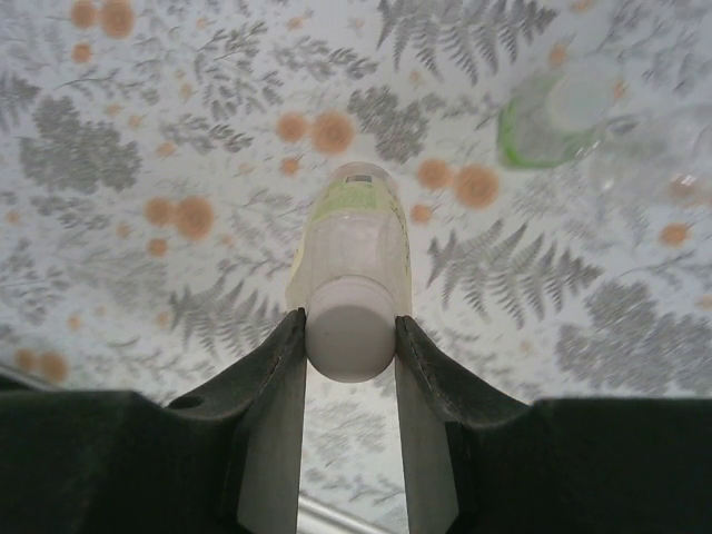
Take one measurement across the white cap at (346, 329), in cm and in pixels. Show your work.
Real size ≈ 2.8 cm
Endpoints: (306, 329), (394, 329)
Size in the image = 394 - 306 = 88 px
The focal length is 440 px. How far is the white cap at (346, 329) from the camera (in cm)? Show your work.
Depth = focal length · real size / size in the image = 440 · 2.8 / 88 = 14.0 cm
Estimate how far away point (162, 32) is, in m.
0.445
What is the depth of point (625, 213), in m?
0.387
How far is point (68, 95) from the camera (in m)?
0.475
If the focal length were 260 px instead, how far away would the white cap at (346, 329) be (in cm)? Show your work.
Depth = focal length · real size / size in the image = 260 · 2.8 / 88 = 8.3 cm
